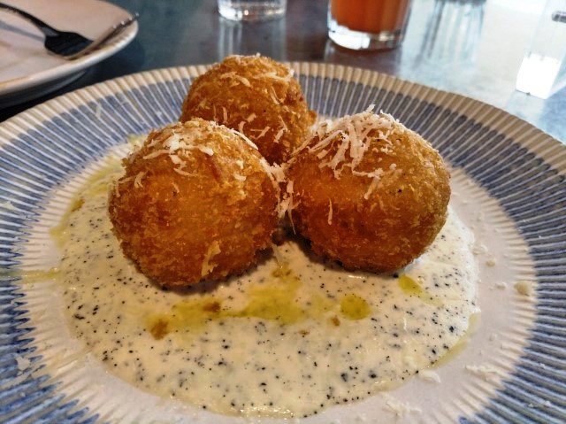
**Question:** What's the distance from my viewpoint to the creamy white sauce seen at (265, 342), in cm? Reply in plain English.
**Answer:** The distance between the lens and the creamy white sauce seen at (265, 342) is 24 cm.

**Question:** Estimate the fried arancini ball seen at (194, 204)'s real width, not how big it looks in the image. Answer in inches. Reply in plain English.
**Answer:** The real-world width of the fried arancini ball seen at (194, 204) is close to 2 in.

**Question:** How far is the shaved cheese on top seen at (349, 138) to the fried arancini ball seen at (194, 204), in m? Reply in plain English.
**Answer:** Measured point to point, the shaved cheese on top seen at (349, 138) and the fried arancini ball seen at (194, 204) are 0.06 m apart.

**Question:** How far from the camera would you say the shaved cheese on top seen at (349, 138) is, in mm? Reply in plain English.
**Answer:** The estimated depth of the shaved cheese on top seen at (349, 138) from the camera is 256 mm.

